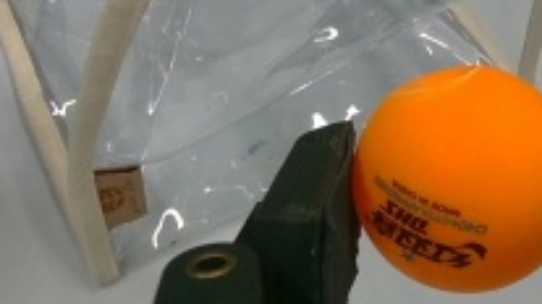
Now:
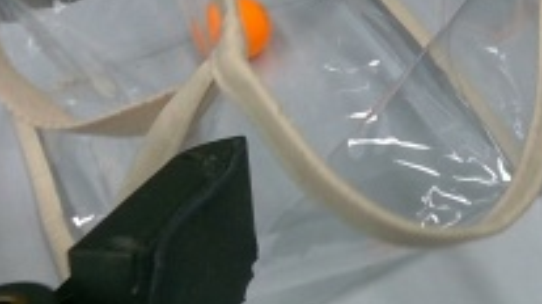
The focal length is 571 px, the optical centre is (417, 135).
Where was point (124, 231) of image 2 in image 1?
on the gripper
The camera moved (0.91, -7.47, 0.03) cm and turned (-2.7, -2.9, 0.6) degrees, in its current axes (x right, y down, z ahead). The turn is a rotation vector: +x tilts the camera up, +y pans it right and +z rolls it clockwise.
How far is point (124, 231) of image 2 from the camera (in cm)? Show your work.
Same point in image 1: it moves with the camera, so can't triangulate
Depth ~ 6.6 cm
